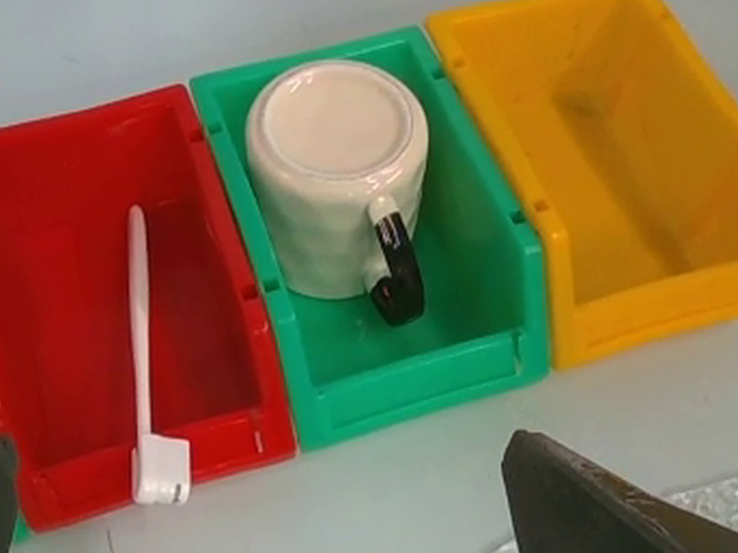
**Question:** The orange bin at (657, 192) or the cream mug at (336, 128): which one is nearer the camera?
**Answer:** cream mug

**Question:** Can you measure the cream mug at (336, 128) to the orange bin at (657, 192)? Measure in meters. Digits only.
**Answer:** 0.193

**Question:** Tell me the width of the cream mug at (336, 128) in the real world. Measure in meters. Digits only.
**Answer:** 0.076

